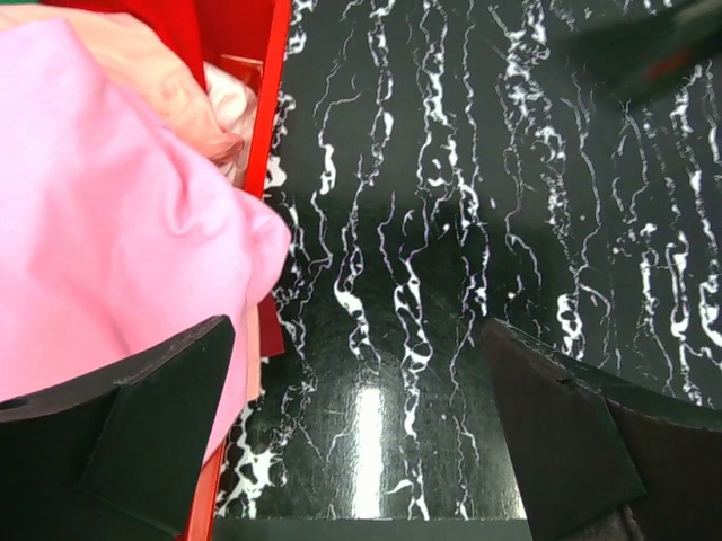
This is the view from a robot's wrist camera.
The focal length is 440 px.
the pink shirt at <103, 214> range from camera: 9.6 in
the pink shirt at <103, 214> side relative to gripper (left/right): left
